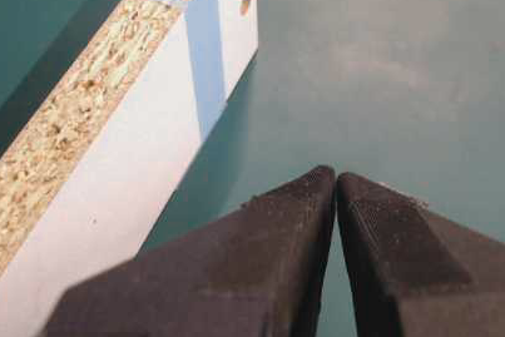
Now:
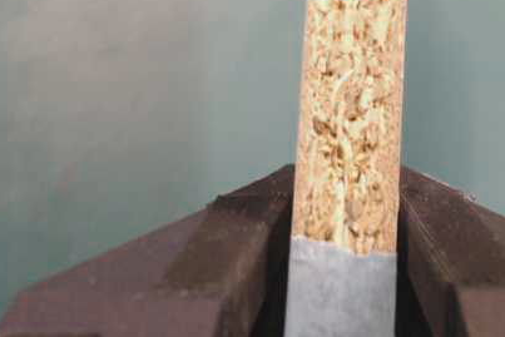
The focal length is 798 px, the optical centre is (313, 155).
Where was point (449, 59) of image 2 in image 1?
out of view
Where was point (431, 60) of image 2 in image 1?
out of view
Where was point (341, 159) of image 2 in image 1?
out of view
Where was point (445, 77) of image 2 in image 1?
out of view
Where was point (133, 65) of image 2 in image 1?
out of view
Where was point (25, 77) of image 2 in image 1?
out of view
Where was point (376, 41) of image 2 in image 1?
out of view
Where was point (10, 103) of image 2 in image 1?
out of view
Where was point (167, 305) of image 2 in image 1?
on the gripper
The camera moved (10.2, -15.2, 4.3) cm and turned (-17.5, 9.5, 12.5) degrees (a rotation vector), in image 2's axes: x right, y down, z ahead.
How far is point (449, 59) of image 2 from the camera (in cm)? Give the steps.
Same point in image 1: out of view, so can't triangulate
Depth: about 22.9 cm
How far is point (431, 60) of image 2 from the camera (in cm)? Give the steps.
Same point in image 1: out of view, so can't triangulate
Depth: about 22.9 cm
